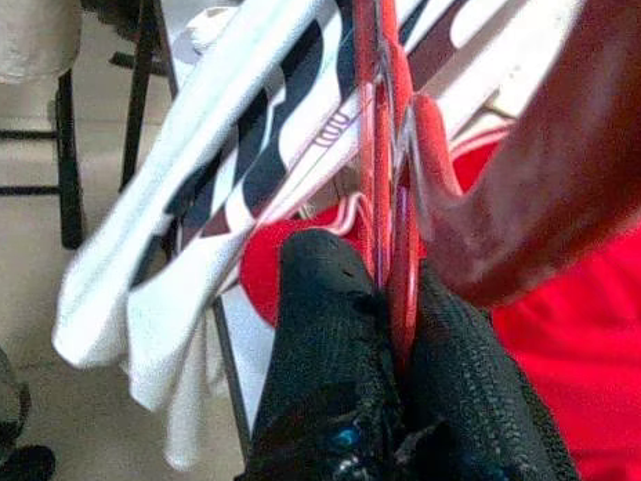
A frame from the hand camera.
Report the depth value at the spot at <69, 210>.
100.7 centimeters

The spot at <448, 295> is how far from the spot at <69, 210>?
104.4 centimeters

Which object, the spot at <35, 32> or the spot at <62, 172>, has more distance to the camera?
The spot at <62, 172>

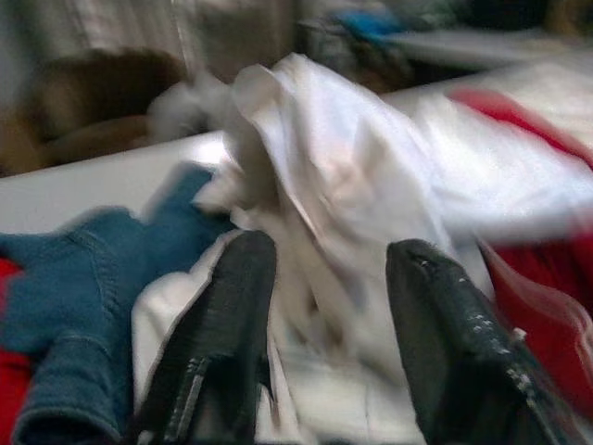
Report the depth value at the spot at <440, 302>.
7.0 centimeters

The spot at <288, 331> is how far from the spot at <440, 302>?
15.8 centimeters

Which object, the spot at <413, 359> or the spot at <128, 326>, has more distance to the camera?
The spot at <128, 326>

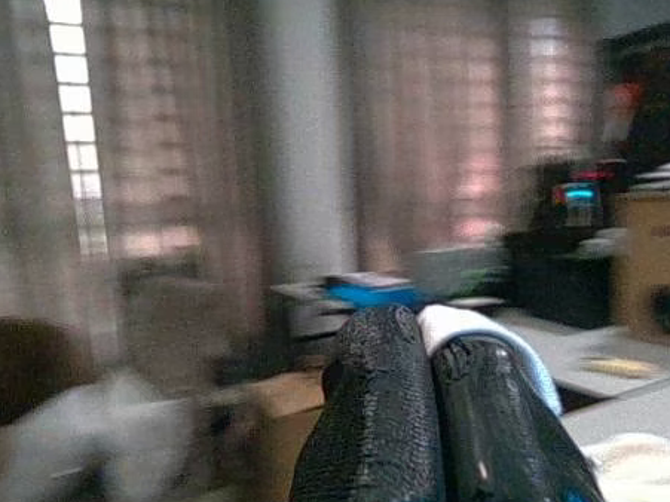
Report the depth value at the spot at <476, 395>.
7.1 centimeters

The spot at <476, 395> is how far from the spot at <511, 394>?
0.4 centimeters

